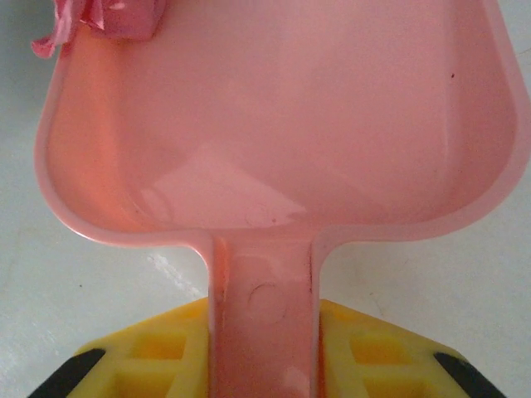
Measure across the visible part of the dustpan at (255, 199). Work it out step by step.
True span ≈ 11.2 cm
Edge pixels: (46, 199), (502, 199)
Span in pixels = 502 - 46 = 456 px
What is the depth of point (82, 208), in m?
0.091
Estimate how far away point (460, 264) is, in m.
0.120
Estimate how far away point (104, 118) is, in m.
0.119
